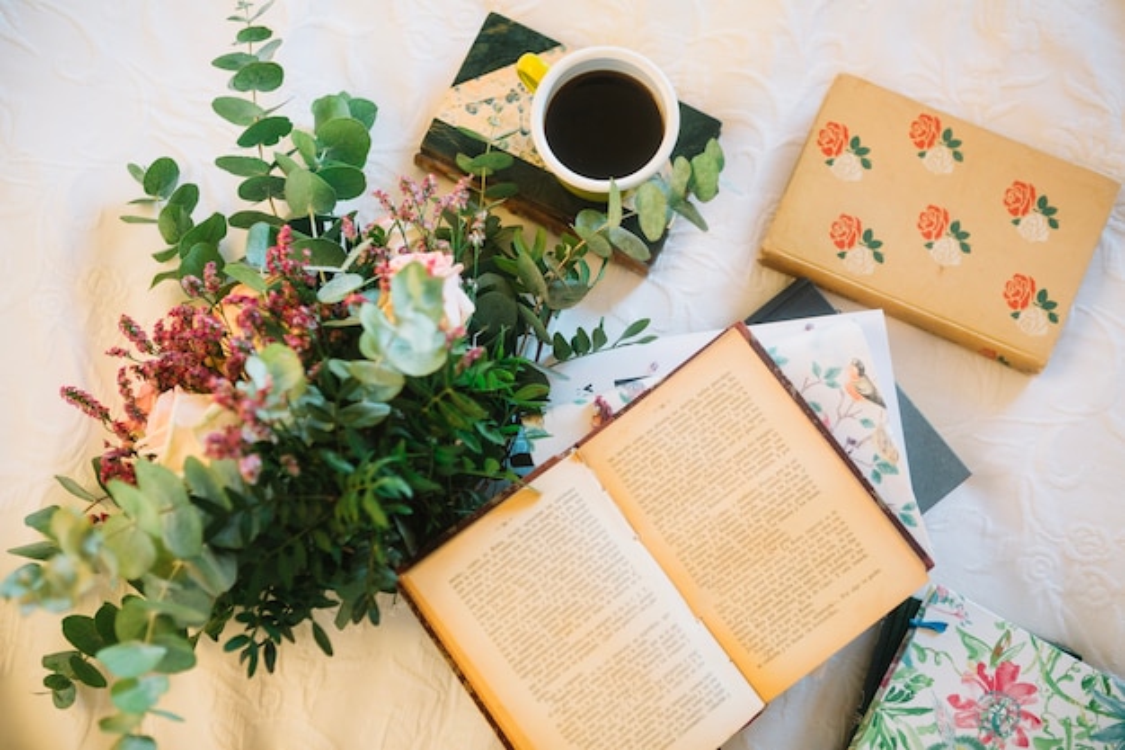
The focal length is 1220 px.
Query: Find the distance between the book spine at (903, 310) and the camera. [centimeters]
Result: I'd estimate 71.4 centimeters.
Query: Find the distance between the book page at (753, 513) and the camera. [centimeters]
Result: I'd estimate 64.4 centimeters.
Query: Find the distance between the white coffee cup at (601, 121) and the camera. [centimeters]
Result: I'd estimate 68.0 centimeters.
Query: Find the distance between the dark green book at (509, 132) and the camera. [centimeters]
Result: I'd estimate 72.5 centimeters.
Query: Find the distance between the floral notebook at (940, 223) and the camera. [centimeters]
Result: I'd estimate 71.5 centimeters.
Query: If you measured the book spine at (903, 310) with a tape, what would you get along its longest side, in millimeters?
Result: It's about 177 millimeters long.
